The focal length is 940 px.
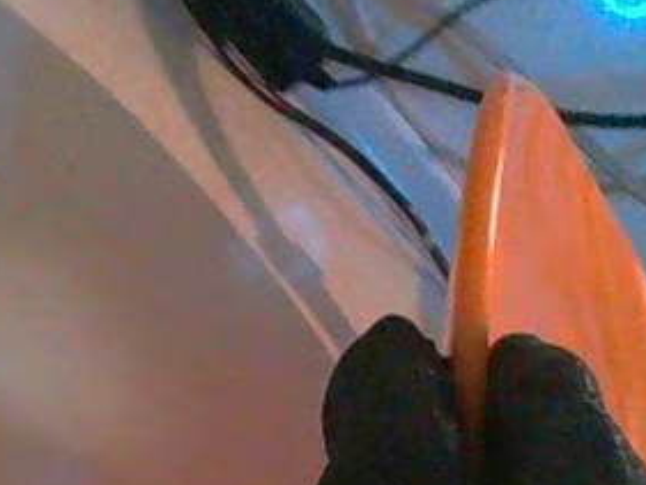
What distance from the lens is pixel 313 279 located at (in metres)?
0.336

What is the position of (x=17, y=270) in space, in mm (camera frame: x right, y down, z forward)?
(-62, 6, 193)

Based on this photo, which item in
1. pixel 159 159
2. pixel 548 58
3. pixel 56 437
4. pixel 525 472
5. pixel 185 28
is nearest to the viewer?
pixel 525 472

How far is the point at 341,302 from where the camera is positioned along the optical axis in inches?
13.56

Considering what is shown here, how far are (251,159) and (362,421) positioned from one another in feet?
0.931

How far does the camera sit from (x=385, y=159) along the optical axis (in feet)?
1.586

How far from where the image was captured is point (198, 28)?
0.397 metres

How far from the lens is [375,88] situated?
483 mm

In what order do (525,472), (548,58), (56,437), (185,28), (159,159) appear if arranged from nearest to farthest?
(525,472)
(56,437)
(159,159)
(185,28)
(548,58)

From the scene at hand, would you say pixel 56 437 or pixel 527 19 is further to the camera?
pixel 527 19

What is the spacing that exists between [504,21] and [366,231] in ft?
0.412

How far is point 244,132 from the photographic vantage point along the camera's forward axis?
0.369 meters

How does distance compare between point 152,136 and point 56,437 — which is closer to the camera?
point 56,437

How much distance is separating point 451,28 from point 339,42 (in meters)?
0.055

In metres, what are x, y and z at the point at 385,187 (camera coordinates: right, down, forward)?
(0.030, -0.026, 0.461)

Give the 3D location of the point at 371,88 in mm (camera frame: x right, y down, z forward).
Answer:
(25, -77, 483)

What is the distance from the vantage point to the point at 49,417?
0.173 metres

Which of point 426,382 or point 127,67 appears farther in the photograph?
point 127,67

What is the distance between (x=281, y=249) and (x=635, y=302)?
0.476 ft

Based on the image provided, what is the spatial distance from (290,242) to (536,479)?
0.271 m

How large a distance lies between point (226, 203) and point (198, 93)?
0.201 feet

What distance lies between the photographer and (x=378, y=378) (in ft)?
0.274

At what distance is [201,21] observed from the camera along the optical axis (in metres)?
0.399
